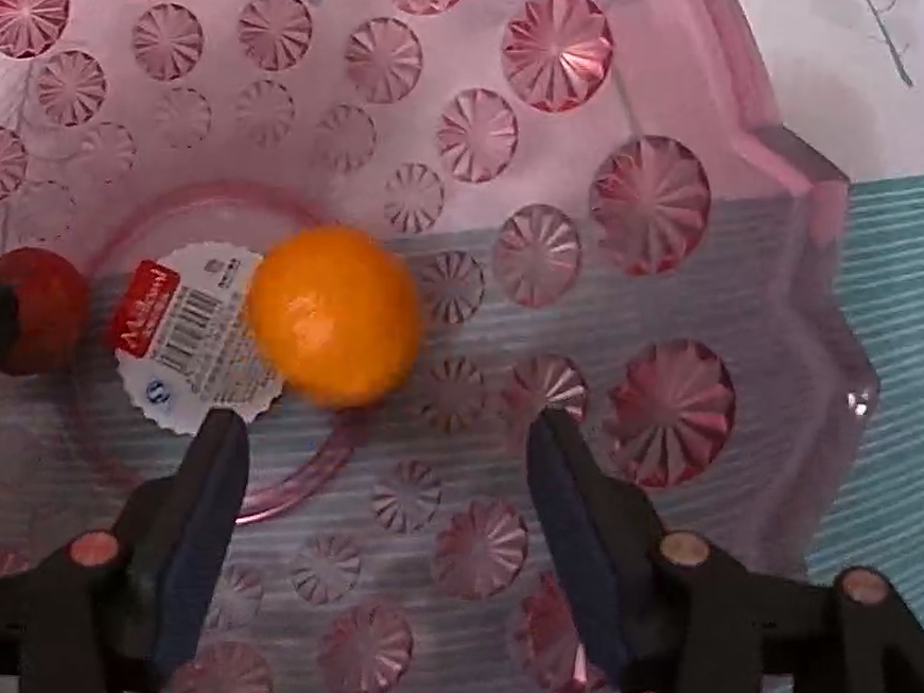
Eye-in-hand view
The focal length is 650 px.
(1) To bring the orange at (333, 307) into the middle of the view after focusing on the small red fruit at (51, 287), should I tell the operator to pan right or left?
Solution: right
(2) If this image were displayed mirrored, would the small red fruit at (51, 287) show up on the left or right half?
Solution: right
